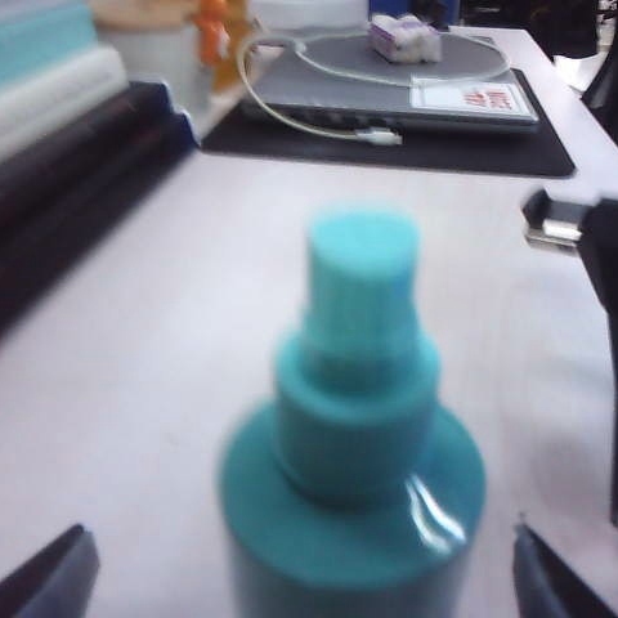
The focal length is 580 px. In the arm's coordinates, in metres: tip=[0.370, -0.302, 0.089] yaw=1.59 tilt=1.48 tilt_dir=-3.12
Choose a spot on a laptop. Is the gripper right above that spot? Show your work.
Laptop: at (309, 95)
Going straight down, the gripper lands at: (298, 544)
Error right in the image ~ -0.033 m
Error up in the image ~ 0.416 m
Image right, in the arm's axes = (cos(yaw), sin(yaw)) = (cos(1.59), sin(1.59)) = (-0.019, 1.000)
Image up, in the arm's axes = (-sin(yaw), cos(yaw)) = (-1.000, -0.019)
Move = error right * image right + error up * image up = -0.033 * (-0.019, 1.000) + 0.416 * (-1.000, -0.019) = (-0.415, -0.041) m
Goal = tip + move = (0.370, -0.302) + (-0.415, -0.041) = (-0.045, -0.343) m
Length of the move = sqrt((-0.415)**2 + (-0.041)**2) = 0.417 m
Lined up (within 0.02 m)? 0.417 >= 0.02, so no
